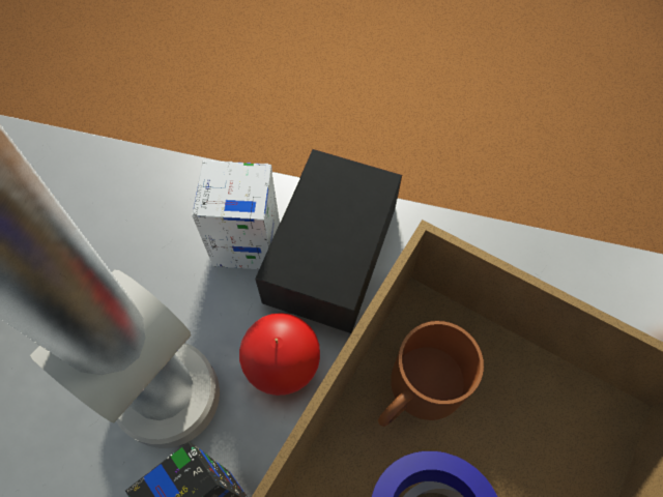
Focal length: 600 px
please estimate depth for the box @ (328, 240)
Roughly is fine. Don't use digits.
Six hundred thirty-one millimetres
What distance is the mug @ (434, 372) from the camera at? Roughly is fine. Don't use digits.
Six hundred thirty-six millimetres
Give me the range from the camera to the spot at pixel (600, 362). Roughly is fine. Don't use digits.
Six hundred nine millimetres
